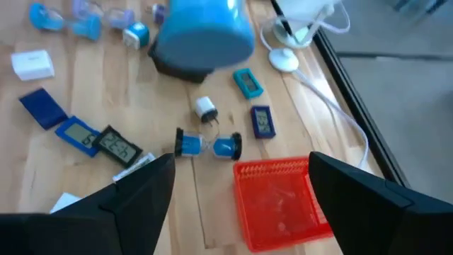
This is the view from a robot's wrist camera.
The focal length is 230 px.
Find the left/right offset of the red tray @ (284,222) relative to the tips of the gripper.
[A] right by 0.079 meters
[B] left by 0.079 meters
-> [A]
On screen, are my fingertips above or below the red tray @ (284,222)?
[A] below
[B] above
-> [B]
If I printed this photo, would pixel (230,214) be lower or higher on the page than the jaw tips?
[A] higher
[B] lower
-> [B]
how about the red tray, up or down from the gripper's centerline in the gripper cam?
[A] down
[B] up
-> [A]
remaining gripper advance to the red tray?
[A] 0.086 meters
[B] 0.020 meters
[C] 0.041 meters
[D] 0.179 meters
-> [D]
